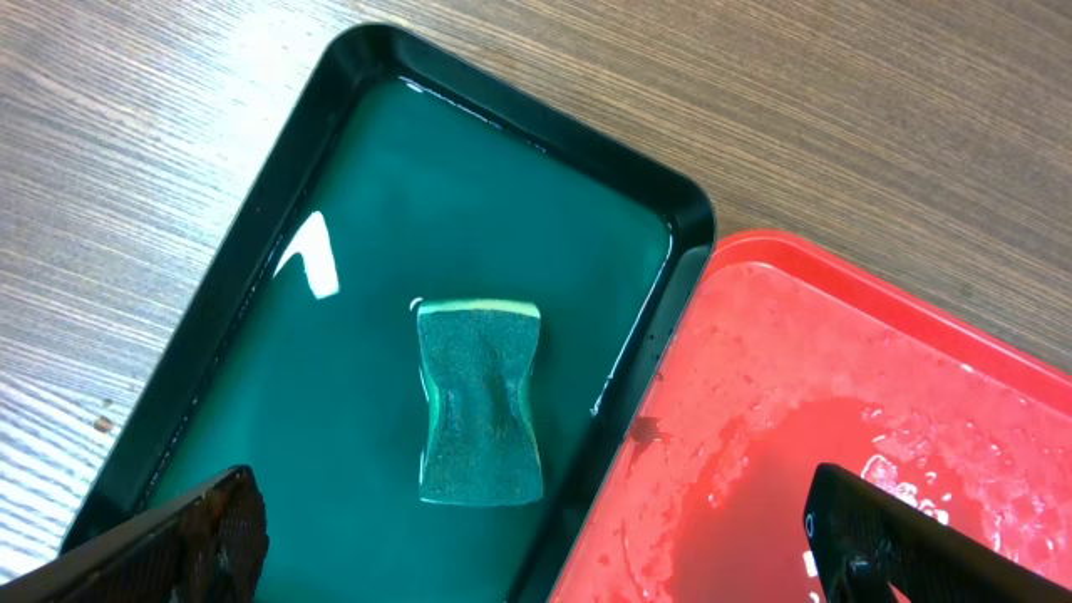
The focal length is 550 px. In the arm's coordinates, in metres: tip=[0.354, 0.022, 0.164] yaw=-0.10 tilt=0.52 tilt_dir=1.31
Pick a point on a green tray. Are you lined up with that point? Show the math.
Green tray: at (387, 186)
Where the gripper would land: (505, 398)
Gap right in the image ≈ -0.058 m
Gap up in the image ≈ 0.100 m
Image right, in the arm's axes = (cos(yaw), sin(yaw)) = (cos(-0.10), sin(-0.10)) = (0.995, -0.100)
Image up, in the arm's axes = (-sin(yaw), cos(yaw)) = (0.100, 0.995)
Move = gap right × image right + gap up × image up = -0.058 × (0.995, -0.100) + 0.100 × (0.100, 0.995) = (-0.048, 0.105) m
New position = tip + move = (0.354, 0.022) + (-0.048, 0.105) = (0.306, 0.127) m
Length of the move = √((-0.048)² + 0.105²) = 0.115 m
Lined up (within 0.02 m)? 0.115 ≥ 0.02, so no
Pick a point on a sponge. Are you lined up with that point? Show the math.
Sponge: at (481, 402)
Where the gripper would land: (505, 398)
Gap right in the image ≈ -0.011 m
Gap up in the image ≈ -0.001 m
Image right, in the arm's axes = (cos(yaw), sin(yaw)) = (cos(-0.10), sin(-0.10)) = (0.995, -0.100)
Image up, in the arm's axes = (-sin(yaw), cos(yaw)) = (0.100, 0.995)
Move = gap right × image right + gap up × image up = -0.011 × (0.995, -0.100) + (-0.001) × (0.100, 0.995) = (-0.011, 0.000) m
New position = tip + move = (0.354, 0.022) + (-0.011, 0.000) = (0.343, 0.022) m
Length of the move = √((-0.011)² + 0.000²) = 0.011 m
Lined up (within 0.02 m)? 0.011 < 0.02, so yes
